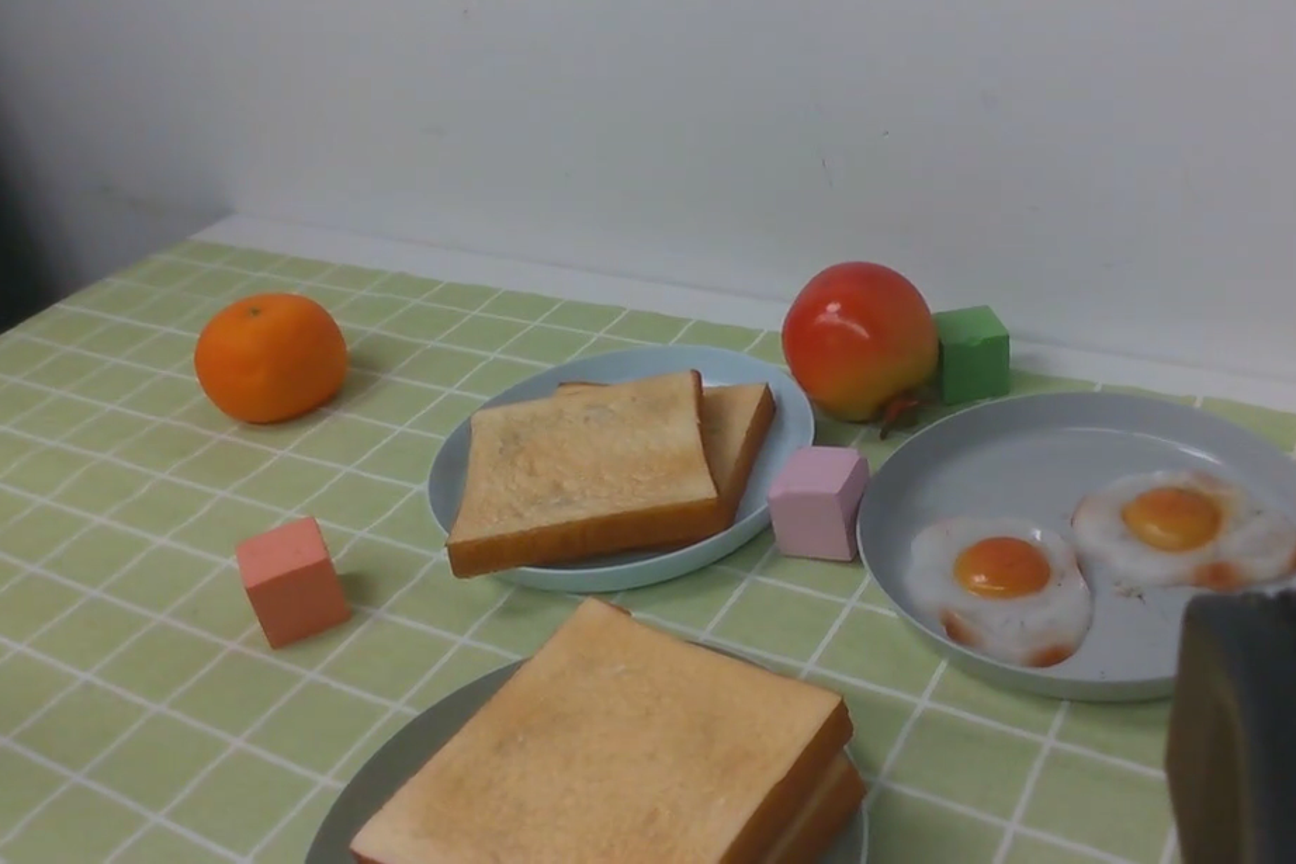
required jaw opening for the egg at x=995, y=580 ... 7.6 cm
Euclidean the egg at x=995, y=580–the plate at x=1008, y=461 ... 9.1 cm
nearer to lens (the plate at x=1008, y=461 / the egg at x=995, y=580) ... the egg
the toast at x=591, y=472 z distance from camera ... 57.0 cm
